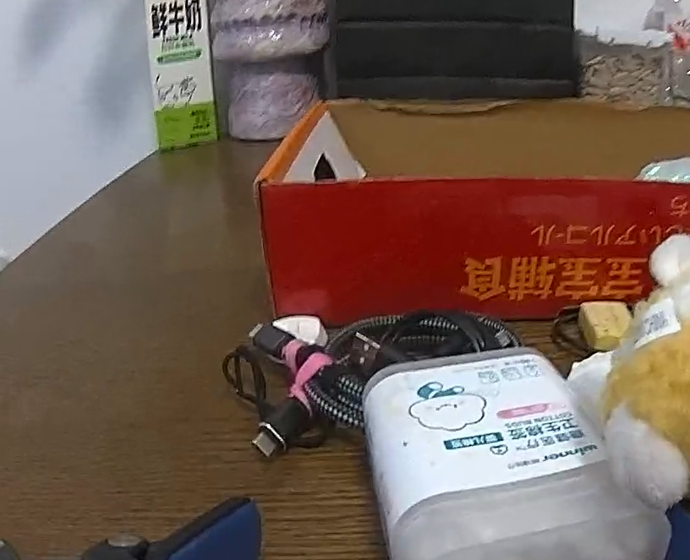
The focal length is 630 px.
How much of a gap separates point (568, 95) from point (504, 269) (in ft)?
1.471

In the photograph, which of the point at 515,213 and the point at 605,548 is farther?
the point at 515,213

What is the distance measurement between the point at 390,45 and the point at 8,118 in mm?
590

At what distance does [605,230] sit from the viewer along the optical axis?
259 mm

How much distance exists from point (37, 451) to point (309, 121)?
253 millimetres

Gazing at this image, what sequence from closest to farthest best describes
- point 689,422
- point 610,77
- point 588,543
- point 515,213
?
point 689,422, point 588,543, point 515,213, point 610,77

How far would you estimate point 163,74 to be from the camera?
2.273 feet

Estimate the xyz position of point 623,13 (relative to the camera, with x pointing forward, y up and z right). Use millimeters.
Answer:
(691, 347, 333)

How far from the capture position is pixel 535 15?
609mm

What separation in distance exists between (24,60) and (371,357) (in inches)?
32.51

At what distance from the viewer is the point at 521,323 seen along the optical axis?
0.925ft

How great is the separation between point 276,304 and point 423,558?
0.579 feet

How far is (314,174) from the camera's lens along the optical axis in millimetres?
363

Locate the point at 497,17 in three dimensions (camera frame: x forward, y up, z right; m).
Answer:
(0.619, 0.283, 0.151)

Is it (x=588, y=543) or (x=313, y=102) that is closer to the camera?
(x=588, y=543)

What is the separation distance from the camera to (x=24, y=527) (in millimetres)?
196

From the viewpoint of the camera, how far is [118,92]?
811 millimetres

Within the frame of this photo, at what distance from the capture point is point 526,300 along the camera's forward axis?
0.913 ft

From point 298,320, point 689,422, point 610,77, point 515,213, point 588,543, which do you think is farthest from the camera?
point 610,77

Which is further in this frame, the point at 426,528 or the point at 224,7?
the point at 224,7

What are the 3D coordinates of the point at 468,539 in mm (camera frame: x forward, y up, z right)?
(126, -56, 26)

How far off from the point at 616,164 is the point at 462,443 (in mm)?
395

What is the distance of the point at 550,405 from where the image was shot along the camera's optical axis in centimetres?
15.1
